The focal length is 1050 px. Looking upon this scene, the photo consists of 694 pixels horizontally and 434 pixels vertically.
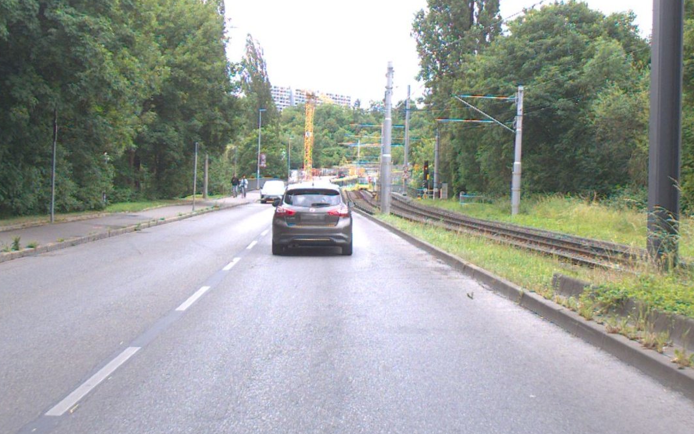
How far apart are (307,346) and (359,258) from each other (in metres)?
12.3

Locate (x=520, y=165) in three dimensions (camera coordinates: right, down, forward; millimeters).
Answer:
(12136, -3389, 72936)

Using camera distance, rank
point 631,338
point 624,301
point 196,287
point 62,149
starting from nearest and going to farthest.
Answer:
point 631,338, point 624,301, point 196,287, point 62,149

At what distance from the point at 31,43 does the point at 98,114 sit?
27.6 ft

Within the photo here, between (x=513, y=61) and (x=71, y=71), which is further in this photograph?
(x=513, y=61)

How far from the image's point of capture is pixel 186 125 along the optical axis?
57.4 meters

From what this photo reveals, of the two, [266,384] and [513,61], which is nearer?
[266,384]

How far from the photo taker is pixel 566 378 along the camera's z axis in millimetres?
8609

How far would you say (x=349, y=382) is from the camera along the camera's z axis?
8.39m

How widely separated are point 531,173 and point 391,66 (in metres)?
28.2

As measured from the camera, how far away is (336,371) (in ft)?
29.7

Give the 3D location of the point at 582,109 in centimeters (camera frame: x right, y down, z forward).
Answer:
(1418, -615, 6270)

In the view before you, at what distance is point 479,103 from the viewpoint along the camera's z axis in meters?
65.9

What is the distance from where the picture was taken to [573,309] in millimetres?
12150

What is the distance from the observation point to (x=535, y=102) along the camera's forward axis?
60.8 m

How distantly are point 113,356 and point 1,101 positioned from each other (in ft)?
76.6

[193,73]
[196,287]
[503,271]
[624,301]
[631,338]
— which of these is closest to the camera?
[631,338]

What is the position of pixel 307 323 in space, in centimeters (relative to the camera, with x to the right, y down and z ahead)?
(-45, 117, 1221)

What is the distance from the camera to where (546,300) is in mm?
13213

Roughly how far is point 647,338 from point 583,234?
36360 mm

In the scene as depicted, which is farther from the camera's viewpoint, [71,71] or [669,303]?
[71,71]

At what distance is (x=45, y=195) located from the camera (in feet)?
110

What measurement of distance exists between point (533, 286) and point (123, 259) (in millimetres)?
10122
